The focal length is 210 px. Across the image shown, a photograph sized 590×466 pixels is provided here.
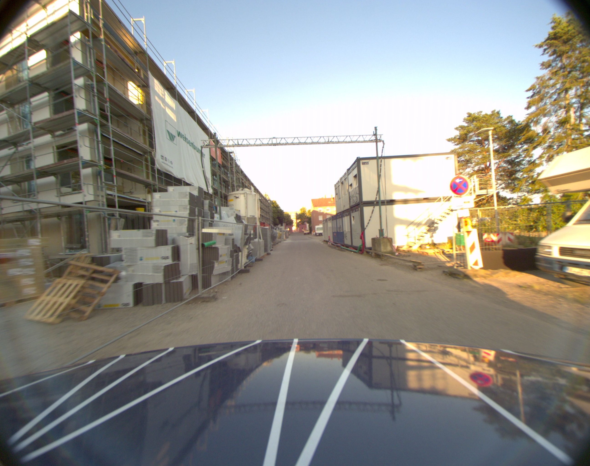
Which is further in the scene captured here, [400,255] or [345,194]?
[345,194]

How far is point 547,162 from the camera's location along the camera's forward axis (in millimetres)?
20630

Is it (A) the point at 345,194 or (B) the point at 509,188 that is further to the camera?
(B) the point at 509,188

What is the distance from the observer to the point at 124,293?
4464 mm

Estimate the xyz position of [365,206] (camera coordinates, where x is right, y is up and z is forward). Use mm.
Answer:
(4198, 1711, 12457)

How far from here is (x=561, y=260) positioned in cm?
398

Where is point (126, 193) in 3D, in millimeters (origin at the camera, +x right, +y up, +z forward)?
(-10996, 2677, 13466)

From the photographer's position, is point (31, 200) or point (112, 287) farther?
point (31, 200)

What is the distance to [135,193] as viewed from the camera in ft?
44.4

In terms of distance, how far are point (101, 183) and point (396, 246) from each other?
1613cm

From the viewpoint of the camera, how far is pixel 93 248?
32.1 ft

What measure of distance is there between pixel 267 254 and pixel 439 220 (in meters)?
11.1

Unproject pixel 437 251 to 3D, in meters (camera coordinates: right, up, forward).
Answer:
(7.28, -0.84, 10.66)

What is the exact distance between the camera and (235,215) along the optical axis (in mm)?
12735

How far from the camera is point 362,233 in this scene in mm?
12260

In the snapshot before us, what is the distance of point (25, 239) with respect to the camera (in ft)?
37.6

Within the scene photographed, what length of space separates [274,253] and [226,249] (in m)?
9.98

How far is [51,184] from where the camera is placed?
34.3ft

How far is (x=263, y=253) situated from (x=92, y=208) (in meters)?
8.70

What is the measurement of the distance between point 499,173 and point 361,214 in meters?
26.8

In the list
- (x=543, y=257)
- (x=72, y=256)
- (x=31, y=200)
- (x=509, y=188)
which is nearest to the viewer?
(x=543, y=257)

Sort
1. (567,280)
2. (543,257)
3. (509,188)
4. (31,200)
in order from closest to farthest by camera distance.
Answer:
(567,280) < (543,257) < (31,200) < (509,188)

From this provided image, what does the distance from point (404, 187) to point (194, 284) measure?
12.2 metres
